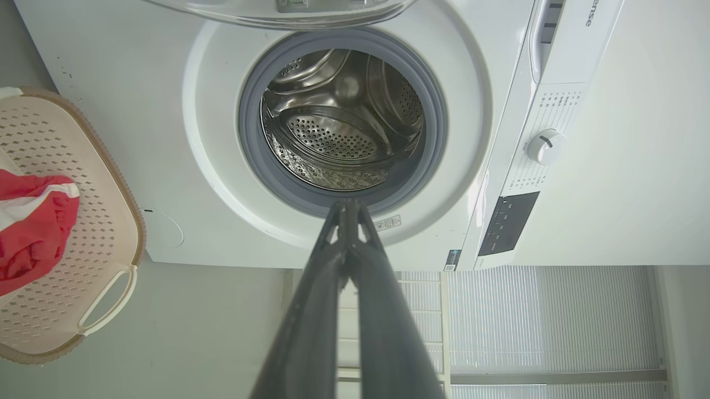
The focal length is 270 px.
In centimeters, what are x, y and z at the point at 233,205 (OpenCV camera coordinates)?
(-23.2, 2.6, 52.5)

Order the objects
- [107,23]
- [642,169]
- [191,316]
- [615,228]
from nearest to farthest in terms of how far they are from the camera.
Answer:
1. [107,23]
2. [642,169]
3. [615,228]
4. [191,316]

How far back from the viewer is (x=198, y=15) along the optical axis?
0.350 m

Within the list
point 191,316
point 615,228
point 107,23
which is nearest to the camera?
point 107,23

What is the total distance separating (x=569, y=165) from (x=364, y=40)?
0.431 metres

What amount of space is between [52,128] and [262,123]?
0.920ft

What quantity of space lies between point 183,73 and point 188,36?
5.3 cm

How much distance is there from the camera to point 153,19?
35.4cm

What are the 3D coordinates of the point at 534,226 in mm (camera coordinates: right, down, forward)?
(387, 74, 570)

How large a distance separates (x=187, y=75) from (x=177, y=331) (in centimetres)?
71.8

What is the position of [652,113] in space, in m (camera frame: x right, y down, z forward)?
(0.507, -0.134, 0.431)

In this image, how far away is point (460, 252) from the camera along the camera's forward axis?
570 millimetres

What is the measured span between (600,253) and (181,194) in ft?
3.090

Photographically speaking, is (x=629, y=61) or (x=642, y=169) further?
(x=642, y=169)

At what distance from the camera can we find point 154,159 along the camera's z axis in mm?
471

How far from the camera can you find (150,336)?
0.656m

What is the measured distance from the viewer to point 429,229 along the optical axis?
1.742 feet

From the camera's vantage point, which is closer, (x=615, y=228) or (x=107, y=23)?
(x=107, y=23)

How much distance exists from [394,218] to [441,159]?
0.143 m

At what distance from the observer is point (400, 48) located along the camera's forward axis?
38.0cm

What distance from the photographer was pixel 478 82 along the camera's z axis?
0.392m

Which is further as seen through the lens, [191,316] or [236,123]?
[191,316]

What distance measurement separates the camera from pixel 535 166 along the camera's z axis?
1.551 feet
